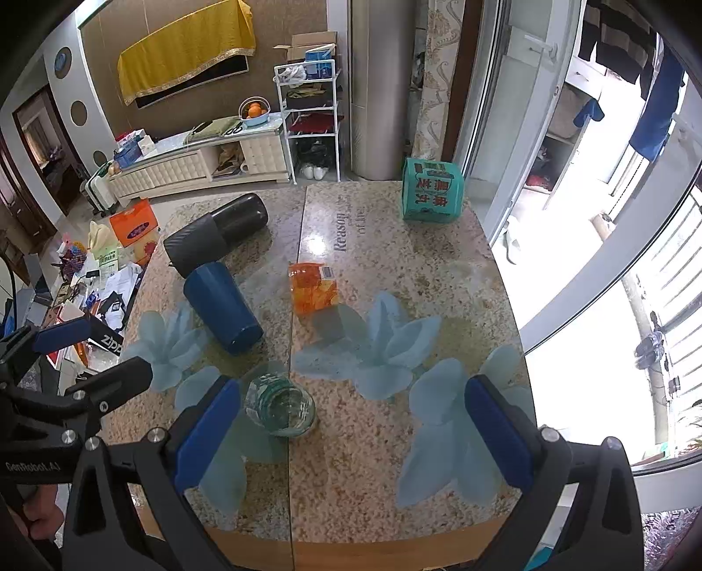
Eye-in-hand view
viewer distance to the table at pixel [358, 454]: 10.8 in
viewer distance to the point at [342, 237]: 17.1 in
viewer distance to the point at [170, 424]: 11.1 in
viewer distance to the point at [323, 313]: 14.4 in
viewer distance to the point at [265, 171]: 62.5 in
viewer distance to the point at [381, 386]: 12.4 in
